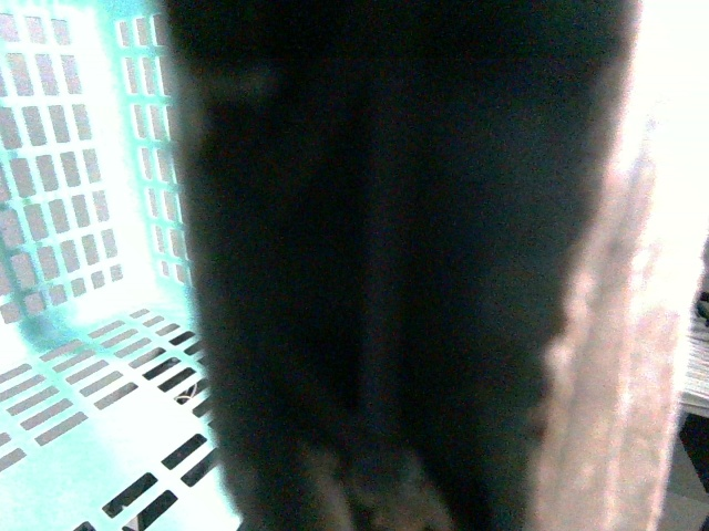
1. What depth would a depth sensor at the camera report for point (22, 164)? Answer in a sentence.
I'd estimate 25.6 cm.
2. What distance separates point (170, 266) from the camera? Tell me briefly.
Roughly 31.1 cm.
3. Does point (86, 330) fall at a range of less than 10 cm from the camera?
no
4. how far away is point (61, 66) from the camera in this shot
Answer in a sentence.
It's 25.3 cm away.
